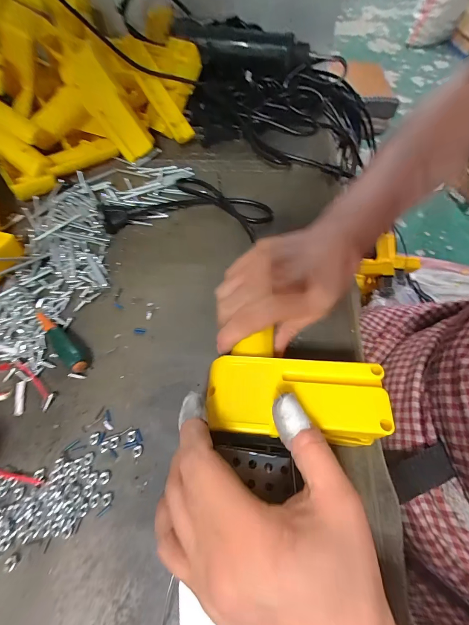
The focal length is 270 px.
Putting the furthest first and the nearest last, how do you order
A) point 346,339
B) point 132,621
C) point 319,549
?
point 346,339 > point 132,621 > point 319,549

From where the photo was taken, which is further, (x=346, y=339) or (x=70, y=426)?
(x=346, y=339)

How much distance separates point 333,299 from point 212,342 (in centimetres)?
10.9

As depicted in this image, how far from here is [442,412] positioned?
8.96 inches

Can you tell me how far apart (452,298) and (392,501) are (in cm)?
121.8

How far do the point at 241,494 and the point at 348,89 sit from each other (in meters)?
0.578

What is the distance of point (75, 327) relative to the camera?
0.835 ft

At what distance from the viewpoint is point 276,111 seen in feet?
1.400

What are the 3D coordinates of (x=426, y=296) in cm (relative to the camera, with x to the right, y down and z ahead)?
(78.0, -6.3, 109.1)

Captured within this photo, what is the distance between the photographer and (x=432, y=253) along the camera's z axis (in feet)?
4.283

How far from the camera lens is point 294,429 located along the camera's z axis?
14.0 cm

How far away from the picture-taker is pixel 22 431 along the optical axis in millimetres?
210

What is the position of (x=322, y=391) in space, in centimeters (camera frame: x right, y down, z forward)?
(5.5, 4.9, 16.8)

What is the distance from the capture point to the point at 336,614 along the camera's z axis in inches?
4.18

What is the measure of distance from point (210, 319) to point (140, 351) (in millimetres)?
69

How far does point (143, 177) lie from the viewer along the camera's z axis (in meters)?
0.369

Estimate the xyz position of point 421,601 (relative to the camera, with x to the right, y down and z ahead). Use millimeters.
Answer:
(170, 263, 245)

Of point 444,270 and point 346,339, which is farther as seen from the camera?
point 444,270

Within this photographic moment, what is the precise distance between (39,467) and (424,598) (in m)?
0.351

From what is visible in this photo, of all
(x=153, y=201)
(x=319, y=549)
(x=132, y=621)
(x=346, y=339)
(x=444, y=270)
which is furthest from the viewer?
(x=444, y=270)

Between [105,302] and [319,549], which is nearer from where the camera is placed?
[319,549]

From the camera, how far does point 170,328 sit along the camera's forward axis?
0.824 feet

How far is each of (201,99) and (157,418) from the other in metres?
0.460
